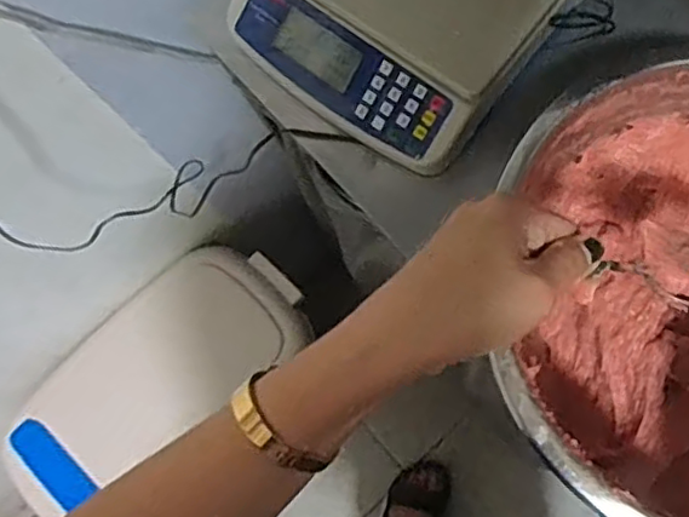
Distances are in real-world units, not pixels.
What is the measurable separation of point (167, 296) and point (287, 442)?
0.705 metres

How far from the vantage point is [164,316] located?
3.235 feet

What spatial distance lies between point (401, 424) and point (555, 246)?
3.206ft

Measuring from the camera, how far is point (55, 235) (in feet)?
2.523

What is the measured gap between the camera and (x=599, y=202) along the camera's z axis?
45.8cm

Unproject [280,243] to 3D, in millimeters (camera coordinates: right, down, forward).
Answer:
(-73, -23, 963)

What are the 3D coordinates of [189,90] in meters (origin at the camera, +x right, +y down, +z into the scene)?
(-0.142, -0.166, 0.715)

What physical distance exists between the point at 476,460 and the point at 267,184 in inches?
24.64

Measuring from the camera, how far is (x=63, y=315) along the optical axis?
3.034ft

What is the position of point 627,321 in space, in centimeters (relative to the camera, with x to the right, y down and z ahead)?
(18.3, 4.1, 43.3)

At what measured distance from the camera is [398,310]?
28.5 cm

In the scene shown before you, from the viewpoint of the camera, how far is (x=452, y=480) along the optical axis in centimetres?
123.5

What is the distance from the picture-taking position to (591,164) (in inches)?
18.09

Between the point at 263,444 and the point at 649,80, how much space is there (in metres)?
0.303

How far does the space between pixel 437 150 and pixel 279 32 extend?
0.516 ft

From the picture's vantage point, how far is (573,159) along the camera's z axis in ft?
1.502

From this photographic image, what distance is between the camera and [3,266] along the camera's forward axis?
808mm

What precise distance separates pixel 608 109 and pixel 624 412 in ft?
0.633
